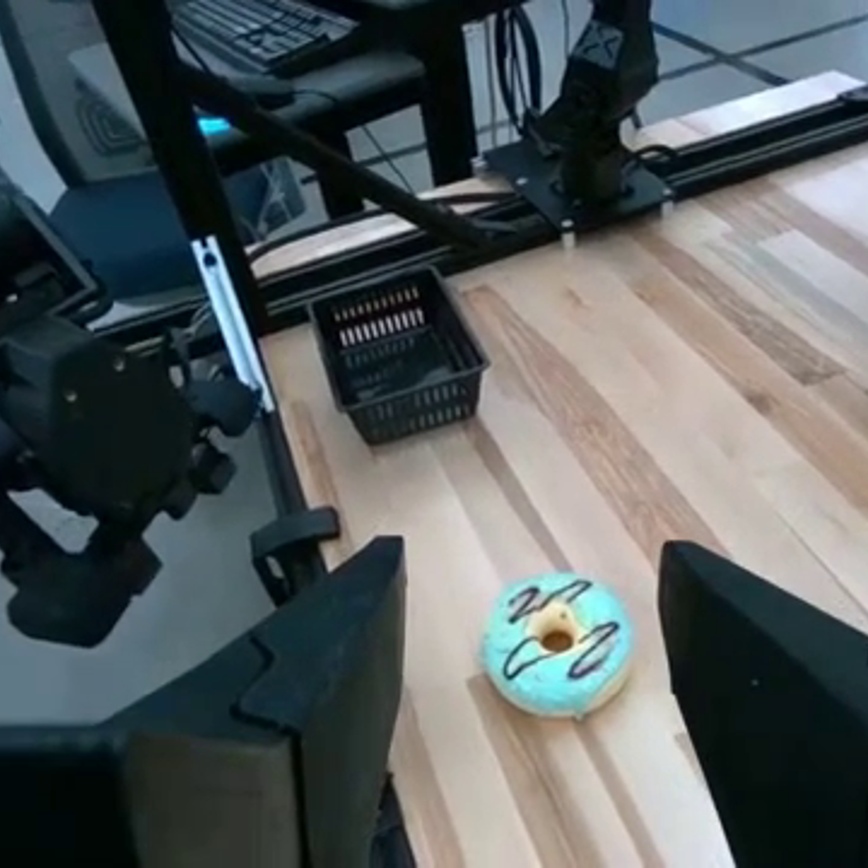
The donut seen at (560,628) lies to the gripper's right.
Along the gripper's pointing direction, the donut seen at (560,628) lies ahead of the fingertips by 27.0 centimetres.
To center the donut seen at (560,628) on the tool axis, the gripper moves 4.2 centimetres right and 19.2 centimetres down.
